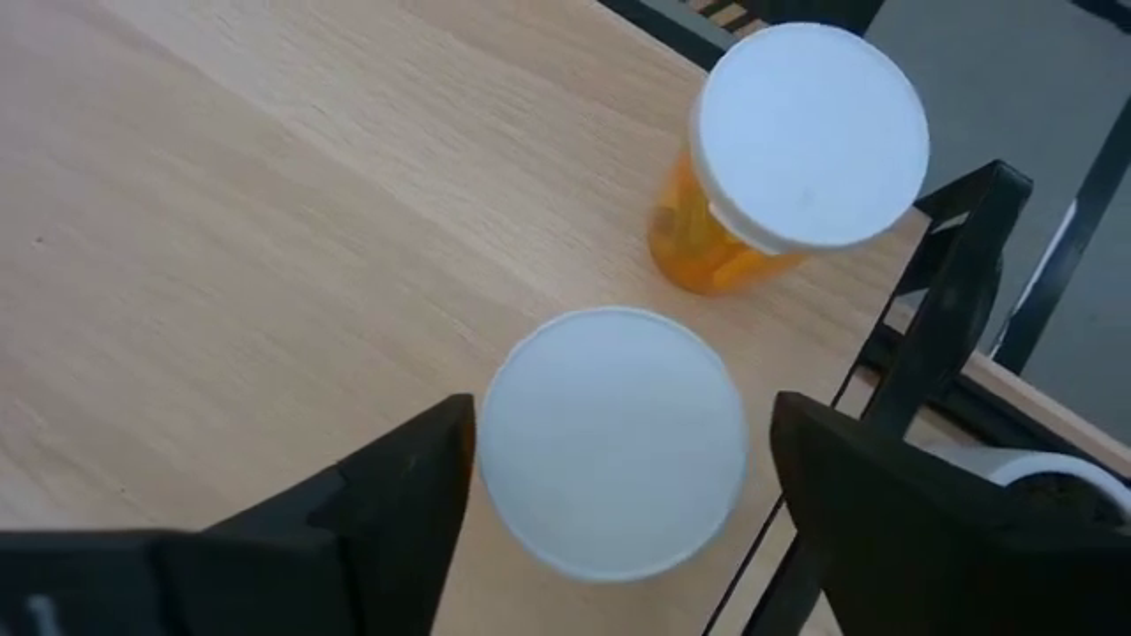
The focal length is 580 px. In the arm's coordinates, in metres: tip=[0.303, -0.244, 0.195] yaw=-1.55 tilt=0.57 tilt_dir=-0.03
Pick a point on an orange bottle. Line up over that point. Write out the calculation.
Orange bottle: at (608, 440)
Where the gripper would land: (626, 417)
Gap right in the picture ≈ -0.004 m
Gap up in the picture ≈ -0.004 m
Picture right, in the arm's axes = (cos(yaw), sin(yaw)) = (cos(-1.55), sin(-1.55)) = (0.021, -1.000)
Picture up, in the arm's axes = (-sin(yaw), cos(yaw)) = (1.000, 0.021)
Move = gap right × picture right + gap up × picture up = -0.004 × (0.021, -1.000) + (-0.004) × (1.000, 0.021) = (-0.004, 0.004) m
Goal = tip + move = (0.303, -0.244) + (-0.004, 0.004) = (0.299, -0.240) m
Length of the move = √((-0.004)² + 0.004²) = 0.006 m
Lined up before moving (within 0.02 m)? 0.006 < 0.02, so yes
